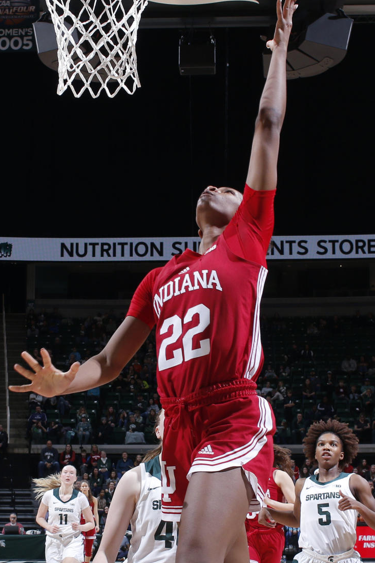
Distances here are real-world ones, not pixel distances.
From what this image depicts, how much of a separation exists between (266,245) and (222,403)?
657 mm

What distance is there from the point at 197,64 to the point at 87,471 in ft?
33.4

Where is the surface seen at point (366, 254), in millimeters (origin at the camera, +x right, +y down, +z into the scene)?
(5222, -793, 21386)

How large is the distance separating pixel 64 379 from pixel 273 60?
1.49 metres

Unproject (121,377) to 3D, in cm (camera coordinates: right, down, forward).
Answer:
(-208, 299, 2256)

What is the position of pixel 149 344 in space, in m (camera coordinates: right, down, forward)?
(-1.26, 2.09, 23.83)

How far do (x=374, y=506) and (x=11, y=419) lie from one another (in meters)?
18.1

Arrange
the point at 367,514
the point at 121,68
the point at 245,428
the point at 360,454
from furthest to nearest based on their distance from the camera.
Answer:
1. the point at 360,454
2. the point at 121,68
3. the point at 367,514
4. the point at 245,428

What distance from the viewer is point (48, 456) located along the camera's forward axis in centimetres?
1795

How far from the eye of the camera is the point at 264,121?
277cm

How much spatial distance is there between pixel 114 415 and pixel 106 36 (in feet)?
50.4

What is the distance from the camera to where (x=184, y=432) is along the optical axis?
8.61ft

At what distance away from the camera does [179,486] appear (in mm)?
2648

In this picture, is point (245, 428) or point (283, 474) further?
point (283, 474)

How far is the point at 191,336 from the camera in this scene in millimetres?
2663

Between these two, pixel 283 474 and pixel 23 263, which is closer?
pixel 283 474

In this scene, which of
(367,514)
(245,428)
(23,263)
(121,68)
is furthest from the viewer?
(23,263)

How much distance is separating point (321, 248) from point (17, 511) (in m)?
11.3

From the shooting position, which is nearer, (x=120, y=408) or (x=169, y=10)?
(x=169, y=10)

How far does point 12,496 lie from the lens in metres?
18.0

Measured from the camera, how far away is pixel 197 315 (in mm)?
2680

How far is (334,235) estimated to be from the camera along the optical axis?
21.7m

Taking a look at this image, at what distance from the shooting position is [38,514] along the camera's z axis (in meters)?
10.1
